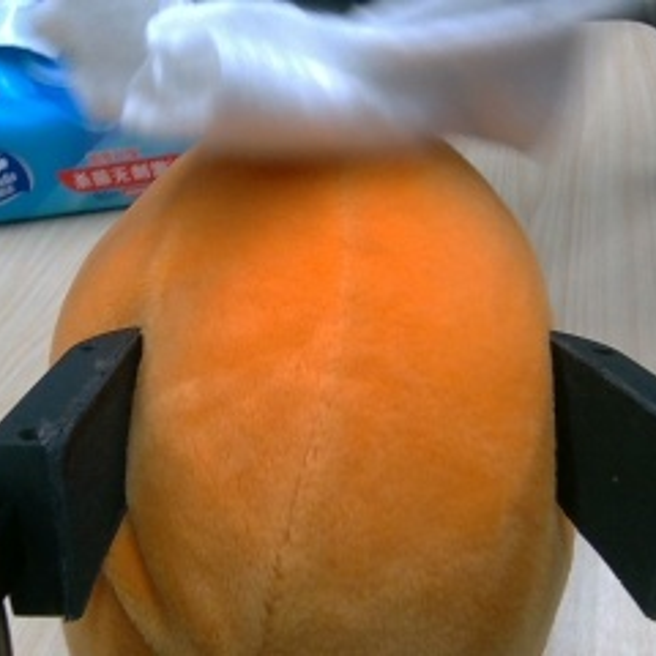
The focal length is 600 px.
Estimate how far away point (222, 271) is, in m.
0.08
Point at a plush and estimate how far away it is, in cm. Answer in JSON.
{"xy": [321, 381], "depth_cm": 7.2}
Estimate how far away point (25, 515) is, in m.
0.07
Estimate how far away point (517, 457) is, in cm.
7.7
